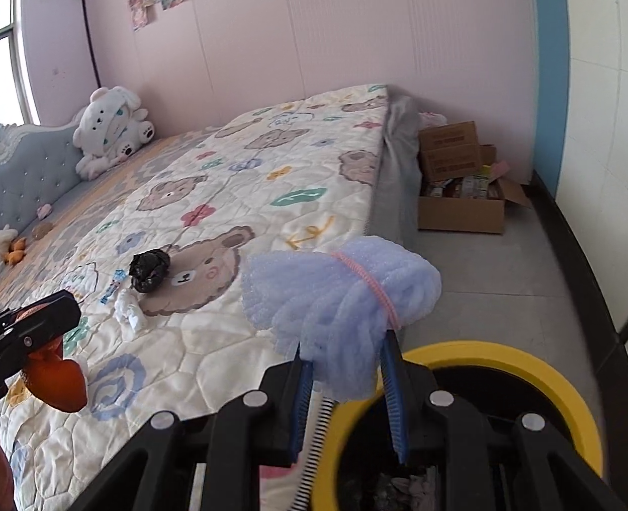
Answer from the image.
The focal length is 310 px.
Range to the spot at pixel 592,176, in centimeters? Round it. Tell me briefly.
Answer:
Roughly 68 centimeters from the viewpoint.
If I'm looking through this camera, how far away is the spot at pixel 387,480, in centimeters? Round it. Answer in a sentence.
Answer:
I'd estimate 35 centimeters.
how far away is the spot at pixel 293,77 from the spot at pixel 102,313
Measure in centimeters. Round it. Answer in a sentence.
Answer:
They're about 152 centimeters apart.
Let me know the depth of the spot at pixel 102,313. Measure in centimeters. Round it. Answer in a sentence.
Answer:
I'd estimate 43 centimeters.
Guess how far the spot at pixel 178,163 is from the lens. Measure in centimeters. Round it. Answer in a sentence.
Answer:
The camera is 113 centimeters from the spot at pixel 178,163.
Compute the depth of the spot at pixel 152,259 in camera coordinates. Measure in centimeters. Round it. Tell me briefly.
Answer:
Estimated at 44 centimeters.
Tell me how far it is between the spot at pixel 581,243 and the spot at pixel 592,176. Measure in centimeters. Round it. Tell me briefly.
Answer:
Looks like 25 centimeters.
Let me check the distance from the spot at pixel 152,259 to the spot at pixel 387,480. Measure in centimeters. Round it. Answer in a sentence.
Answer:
That's roughly 48 centimeters.
